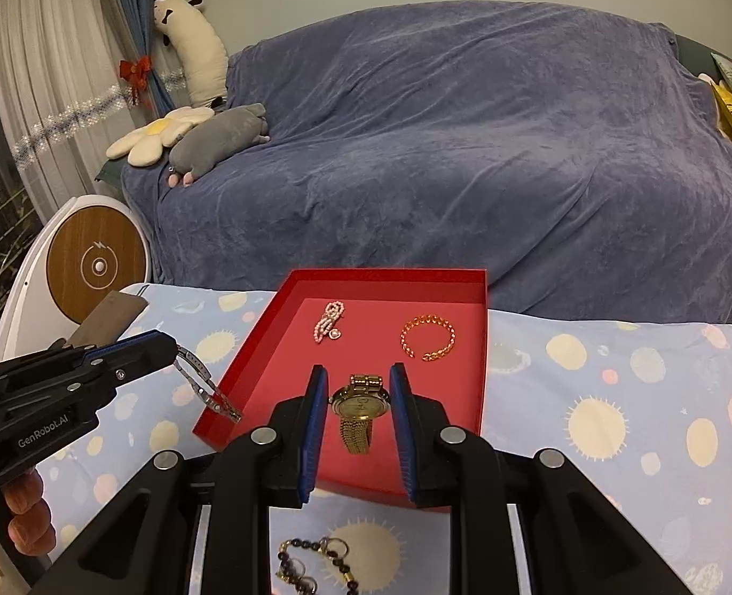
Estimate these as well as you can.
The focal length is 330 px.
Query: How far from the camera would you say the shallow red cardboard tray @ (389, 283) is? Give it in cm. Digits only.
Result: 38.2
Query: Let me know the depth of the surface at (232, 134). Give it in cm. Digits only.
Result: 105.6
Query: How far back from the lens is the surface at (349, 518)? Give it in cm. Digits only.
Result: 22.2
